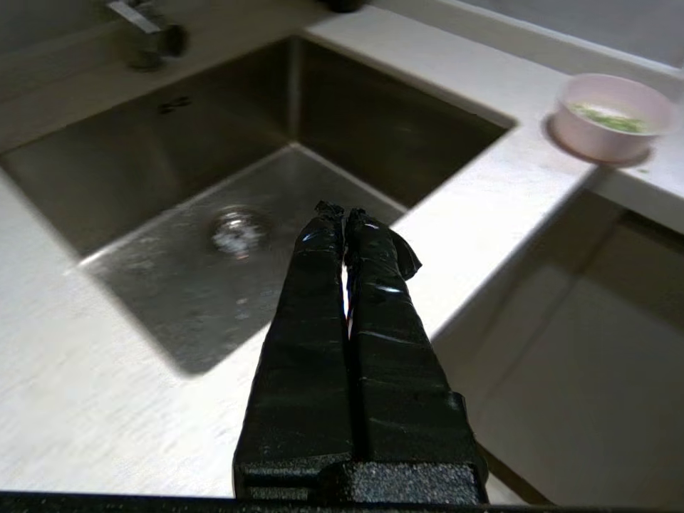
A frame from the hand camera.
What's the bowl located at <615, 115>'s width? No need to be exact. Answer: roughly 11 cm
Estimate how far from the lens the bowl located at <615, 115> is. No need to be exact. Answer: roughly 54 cm
